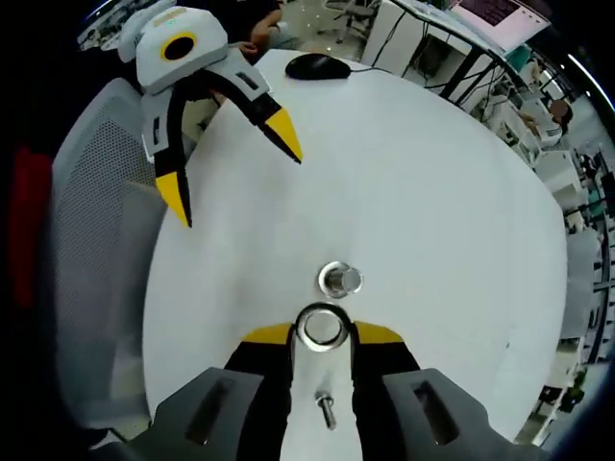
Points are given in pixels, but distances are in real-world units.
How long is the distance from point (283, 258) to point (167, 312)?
0.15 meters

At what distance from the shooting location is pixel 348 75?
10.35 inches

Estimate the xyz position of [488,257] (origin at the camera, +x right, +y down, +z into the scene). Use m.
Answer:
(0.273, 0.035, 0.233)

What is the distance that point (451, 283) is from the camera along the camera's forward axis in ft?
0.71

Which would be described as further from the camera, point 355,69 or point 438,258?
point 355,69

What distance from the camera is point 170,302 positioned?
18.0 centimetres

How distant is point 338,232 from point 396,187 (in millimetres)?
96

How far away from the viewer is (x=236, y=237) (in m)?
0.20

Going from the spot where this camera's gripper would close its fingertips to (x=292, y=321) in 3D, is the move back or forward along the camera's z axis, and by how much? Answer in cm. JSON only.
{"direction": "forward", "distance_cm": 6.6}

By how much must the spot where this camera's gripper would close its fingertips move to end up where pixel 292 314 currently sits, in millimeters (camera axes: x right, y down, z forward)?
(-26, 17, 68)

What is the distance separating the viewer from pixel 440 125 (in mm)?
275

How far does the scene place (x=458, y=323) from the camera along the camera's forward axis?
20.8 centimetres

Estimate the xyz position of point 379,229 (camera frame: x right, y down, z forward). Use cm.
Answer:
(7.2, -0.7, 22.0)

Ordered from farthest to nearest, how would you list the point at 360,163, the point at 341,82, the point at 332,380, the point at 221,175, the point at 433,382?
the point at 341,82
the point at 360,163
the point at 221,175
the point at 332,380
the point at 433,382

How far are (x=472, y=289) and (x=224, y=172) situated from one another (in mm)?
363

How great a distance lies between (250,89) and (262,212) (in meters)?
0.12

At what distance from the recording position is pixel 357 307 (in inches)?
7.90

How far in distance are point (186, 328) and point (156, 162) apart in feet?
0.56

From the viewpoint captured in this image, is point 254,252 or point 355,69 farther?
point 355,69

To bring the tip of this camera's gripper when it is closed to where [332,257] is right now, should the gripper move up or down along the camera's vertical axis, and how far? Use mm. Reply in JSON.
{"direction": "up", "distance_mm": 39}

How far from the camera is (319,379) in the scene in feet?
0.59

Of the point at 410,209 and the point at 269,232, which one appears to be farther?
the point at 410,209

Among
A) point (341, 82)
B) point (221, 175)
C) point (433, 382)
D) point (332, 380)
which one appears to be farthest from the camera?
point (341, 82)

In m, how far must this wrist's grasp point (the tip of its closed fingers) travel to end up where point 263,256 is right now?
0.10

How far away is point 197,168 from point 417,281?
299mm

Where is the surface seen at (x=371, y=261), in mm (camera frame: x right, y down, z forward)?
(61, 28, 212)

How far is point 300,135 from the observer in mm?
236
